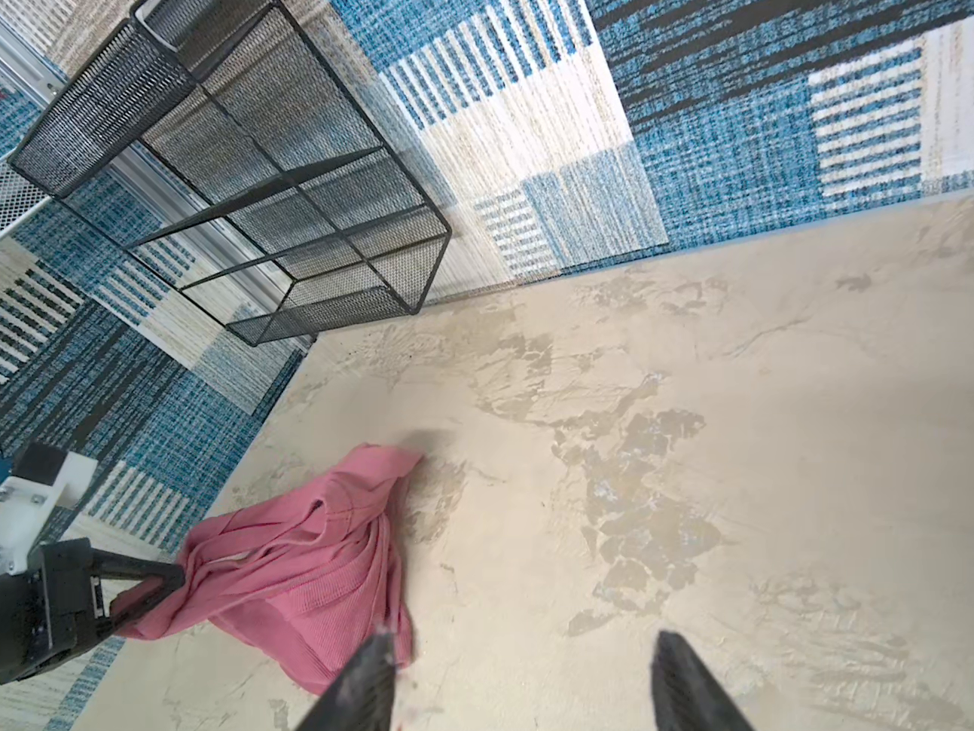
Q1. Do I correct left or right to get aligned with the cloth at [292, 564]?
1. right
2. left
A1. 2

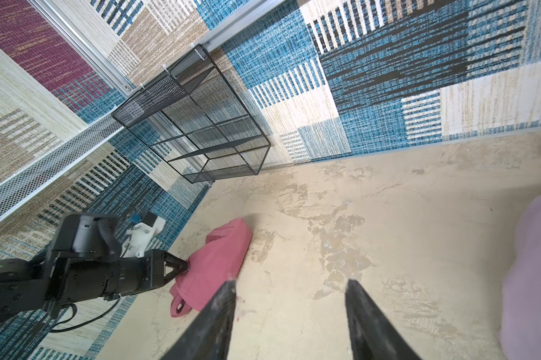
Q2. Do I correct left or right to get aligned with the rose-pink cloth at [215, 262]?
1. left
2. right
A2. 1

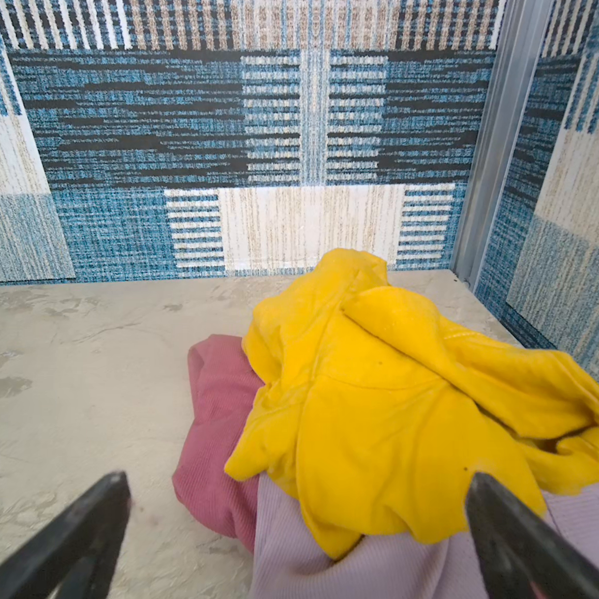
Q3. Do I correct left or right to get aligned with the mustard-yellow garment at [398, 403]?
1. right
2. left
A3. 1

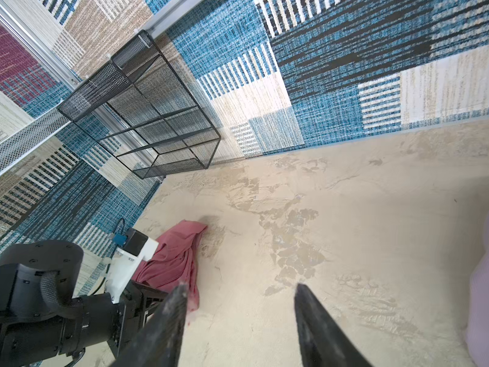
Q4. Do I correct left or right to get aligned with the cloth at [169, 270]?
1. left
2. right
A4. 1

